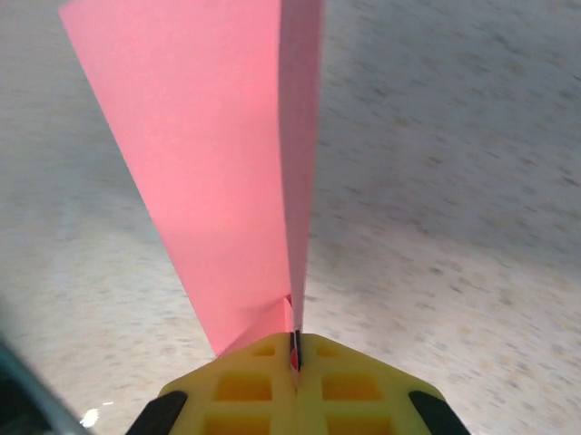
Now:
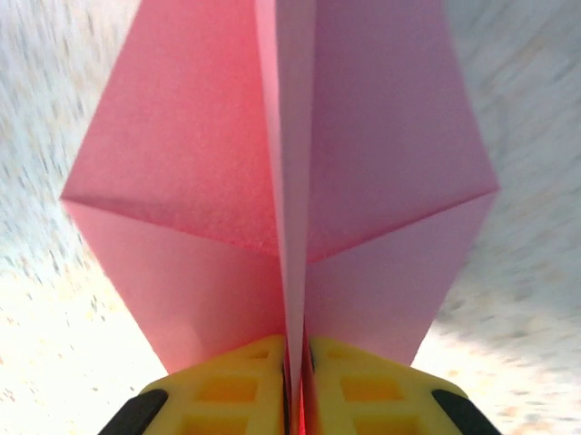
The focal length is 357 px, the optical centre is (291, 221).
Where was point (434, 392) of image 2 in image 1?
on the gripper
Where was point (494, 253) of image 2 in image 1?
[484, 248]
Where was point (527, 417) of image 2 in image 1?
[518, 365]
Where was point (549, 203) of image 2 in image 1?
[513, 218]
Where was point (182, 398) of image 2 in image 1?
on the gripper
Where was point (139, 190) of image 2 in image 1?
[295, 194]
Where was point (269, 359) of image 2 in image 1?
on the gripper
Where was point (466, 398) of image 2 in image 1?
on the gripper
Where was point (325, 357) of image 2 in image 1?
on the gripper
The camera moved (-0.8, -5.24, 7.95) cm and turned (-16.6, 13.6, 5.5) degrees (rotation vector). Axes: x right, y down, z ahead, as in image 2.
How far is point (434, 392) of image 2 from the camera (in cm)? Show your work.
In image 1: it moves with the camera, so can't triangulate
Depth ≈ 6.2 cm
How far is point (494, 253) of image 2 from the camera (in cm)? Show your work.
In image 1: (484, 248)
Lens distortion: small
Corrected for the turn = (484, 248) rotated by (16.6, -13.6, -5.5) degrees = (385, 132)
Parallax in y = 132 - 253 = -121 px
Pixels from centre = 132 - 221 = -89 px
Depth = (focal length × move down - pixels from centre × move ahead) / parallax = (357 × (-5.24) - (-89) × 7.95) / (-121) = (-1870.68 - (-707.55)) / (-121) = -1163.13 / (-121) = 9.6 cm
